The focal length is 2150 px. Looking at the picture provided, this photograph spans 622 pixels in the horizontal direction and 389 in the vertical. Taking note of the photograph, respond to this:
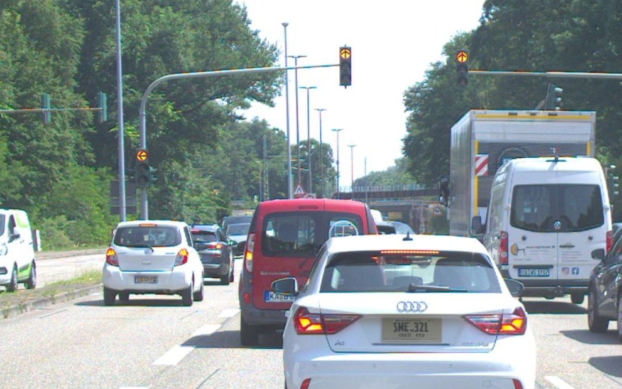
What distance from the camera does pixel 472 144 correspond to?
44589mm

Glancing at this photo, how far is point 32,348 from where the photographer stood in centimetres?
2450

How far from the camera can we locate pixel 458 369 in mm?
13952

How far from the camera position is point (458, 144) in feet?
146

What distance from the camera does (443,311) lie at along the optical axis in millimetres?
14015

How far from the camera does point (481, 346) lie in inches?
553

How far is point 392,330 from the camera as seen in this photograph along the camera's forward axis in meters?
14.1
